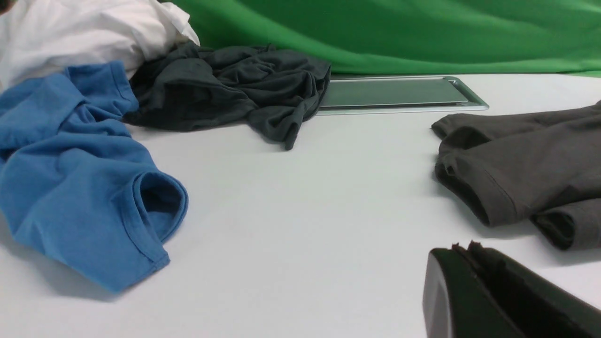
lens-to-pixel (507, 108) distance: 567 mm
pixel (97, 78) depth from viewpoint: 461 mm
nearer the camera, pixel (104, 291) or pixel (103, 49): pixel (104, 291)
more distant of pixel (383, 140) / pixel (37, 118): pixel (383, 140)
